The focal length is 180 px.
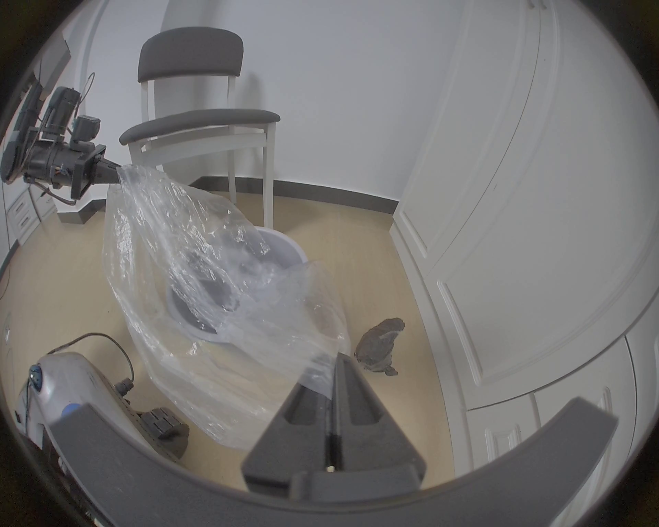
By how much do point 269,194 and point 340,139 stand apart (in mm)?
488

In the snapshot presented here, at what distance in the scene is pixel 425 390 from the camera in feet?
1.23

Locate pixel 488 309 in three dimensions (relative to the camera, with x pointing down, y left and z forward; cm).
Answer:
(9.7, -33.9, 29.4)

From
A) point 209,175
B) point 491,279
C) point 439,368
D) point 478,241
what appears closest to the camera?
point 491,279

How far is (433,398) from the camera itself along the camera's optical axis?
0.36 m

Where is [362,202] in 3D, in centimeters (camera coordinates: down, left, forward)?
(-35.7, -19.1, 98.0)

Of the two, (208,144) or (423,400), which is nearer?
(208,144)

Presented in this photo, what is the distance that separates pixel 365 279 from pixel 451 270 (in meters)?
0.28

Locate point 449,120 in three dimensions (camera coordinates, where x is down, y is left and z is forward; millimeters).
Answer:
(-473, -394, 410)

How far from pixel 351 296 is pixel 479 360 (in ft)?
1.27

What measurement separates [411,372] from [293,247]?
443 millimetres

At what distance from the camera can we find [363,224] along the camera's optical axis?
0.89 meters

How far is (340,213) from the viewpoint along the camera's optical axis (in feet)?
3.02

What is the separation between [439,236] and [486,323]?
288mm

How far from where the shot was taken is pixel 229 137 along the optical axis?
333 mm

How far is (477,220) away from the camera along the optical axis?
0.34m

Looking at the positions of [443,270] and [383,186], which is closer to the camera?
[443,270]

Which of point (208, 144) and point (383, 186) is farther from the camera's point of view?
point (383, 186)

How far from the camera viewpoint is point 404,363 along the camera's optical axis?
42.9 centimetres

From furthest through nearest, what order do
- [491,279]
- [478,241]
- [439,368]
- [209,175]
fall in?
[209,175] → [439,368] → [478,241] → [491,279]

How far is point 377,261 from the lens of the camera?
2.300 ft

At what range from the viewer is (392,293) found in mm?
596

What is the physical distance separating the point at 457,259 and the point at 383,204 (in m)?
0.67
